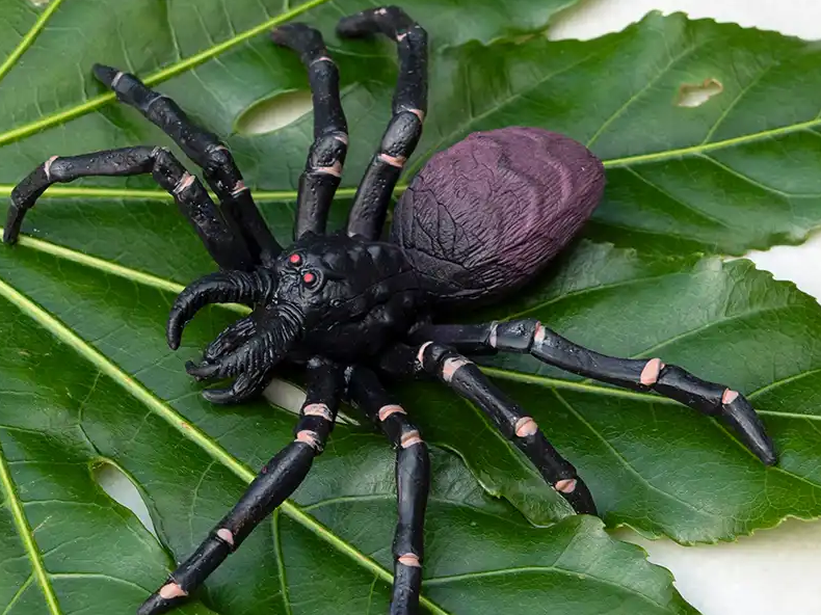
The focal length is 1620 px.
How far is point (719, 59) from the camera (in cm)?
25.4
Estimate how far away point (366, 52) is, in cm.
26.1
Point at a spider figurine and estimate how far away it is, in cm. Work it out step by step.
Location: (380, 288)
Edges: (99, 75), (769, 463)
Span in pixels = sqrt((769 - 99)**2 + (463 - 75)**2) = 774 px
True span ~ 11.5 cm
Depth = focal length * true span / span in pixels = 1620 * 11.5 / 774 = 24.1 cm
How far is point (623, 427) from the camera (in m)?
0.237
